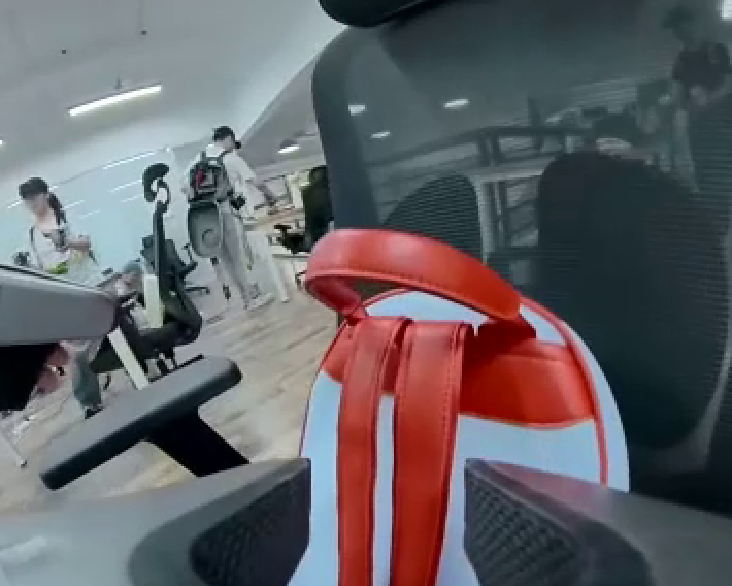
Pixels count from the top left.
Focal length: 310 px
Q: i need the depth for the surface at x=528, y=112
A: ~20.6 cm
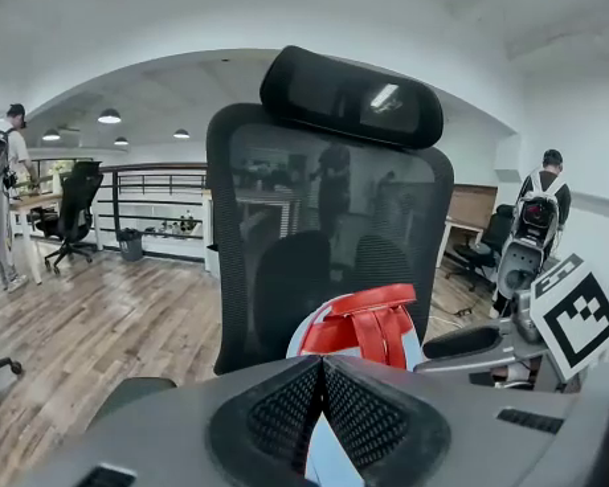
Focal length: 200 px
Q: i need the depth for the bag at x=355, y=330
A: ~22.0 cm
